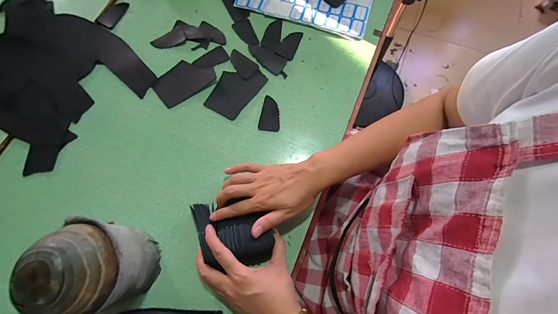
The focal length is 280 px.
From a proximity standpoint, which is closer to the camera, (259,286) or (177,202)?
(259,286)

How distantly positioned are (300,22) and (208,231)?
424mm

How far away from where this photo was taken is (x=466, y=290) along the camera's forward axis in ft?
0.611

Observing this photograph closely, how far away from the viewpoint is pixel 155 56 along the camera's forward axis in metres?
0.526

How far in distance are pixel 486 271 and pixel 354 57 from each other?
1.434 ft

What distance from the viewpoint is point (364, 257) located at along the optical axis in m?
0.341

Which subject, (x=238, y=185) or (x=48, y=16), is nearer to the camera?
(x=238, y=185)

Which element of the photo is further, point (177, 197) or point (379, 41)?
point (379, 41)

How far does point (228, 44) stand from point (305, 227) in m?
0.368

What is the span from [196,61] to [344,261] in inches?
17.01

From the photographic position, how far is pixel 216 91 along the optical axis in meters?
0.511

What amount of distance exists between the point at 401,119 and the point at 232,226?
0.277 m

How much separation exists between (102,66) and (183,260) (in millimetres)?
383

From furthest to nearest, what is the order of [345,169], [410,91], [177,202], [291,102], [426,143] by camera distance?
[410,91] → [291,102] → [177,202] → [345,169] → [426,143]

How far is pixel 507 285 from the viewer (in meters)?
0.173

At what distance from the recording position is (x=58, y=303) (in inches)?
10.48

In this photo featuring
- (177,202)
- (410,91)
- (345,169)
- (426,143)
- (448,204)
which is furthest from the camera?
(410,91)

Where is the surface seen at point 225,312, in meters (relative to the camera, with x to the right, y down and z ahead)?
(-0.077, 0.223, 0.401)

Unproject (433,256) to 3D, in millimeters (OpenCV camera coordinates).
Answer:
(120, 78, 218)

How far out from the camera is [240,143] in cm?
47.8

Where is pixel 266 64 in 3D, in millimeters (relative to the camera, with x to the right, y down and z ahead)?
(-23, -172, 521)

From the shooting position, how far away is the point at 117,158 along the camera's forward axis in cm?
47.1

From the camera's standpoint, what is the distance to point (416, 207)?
26.4 cm
